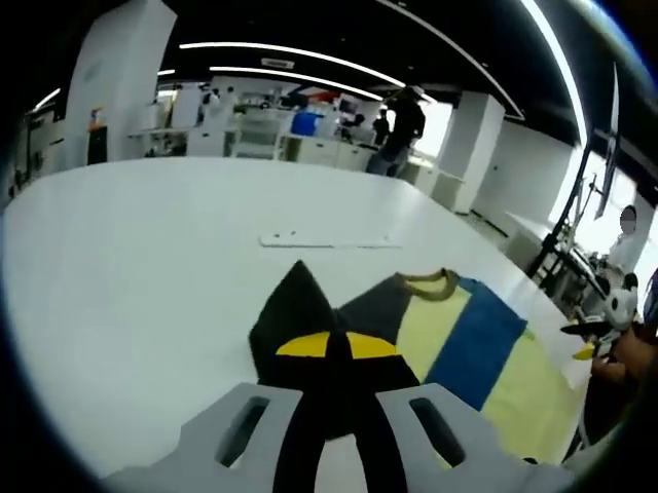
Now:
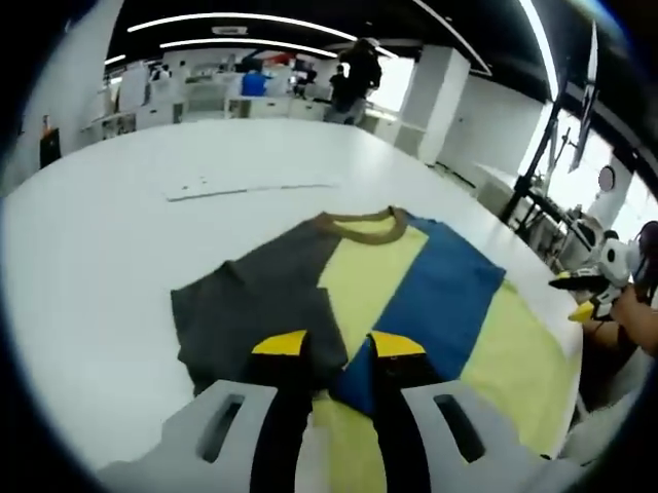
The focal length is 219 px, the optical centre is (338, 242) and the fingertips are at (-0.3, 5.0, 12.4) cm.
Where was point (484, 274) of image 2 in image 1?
[510, 325]
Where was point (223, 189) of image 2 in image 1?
[312, 243]
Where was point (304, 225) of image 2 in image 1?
[385, 283]
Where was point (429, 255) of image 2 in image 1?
[471, 309]
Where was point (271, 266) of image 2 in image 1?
[365, 315]
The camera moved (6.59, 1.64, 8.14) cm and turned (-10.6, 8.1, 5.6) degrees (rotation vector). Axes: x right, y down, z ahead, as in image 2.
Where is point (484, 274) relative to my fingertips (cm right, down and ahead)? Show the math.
In image 1: (510, 325)
Lens distortion: too large to triangulate
Depth by eye: about 25.7 cm
Right of the camera: about 20.7 cm
Down from the camera: about 4.6 cm
Offset = (right, down, depth) - fingertips = (20.7, 4.6, 25.7) - (-0.3, 5.0, 12.4) = (21.0, -0.4, 13.3) cm
Between the fingers? no
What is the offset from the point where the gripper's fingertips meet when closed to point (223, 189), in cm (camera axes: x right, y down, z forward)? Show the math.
In image 1: (312, 243)
Lens distortion: too large to triangulate
Depth by eye: about 28.3 cm
Right of the camera: about -16.8 cm
Down from the camera: about -7.8 cm
Offset = (right, down, depth) - fingertips = (-16.8, -7.8, 28.3) - (-0.3, 5.0, 12.4) = (-16.5, -12.8, 15.9) cm
Between the fingers? no
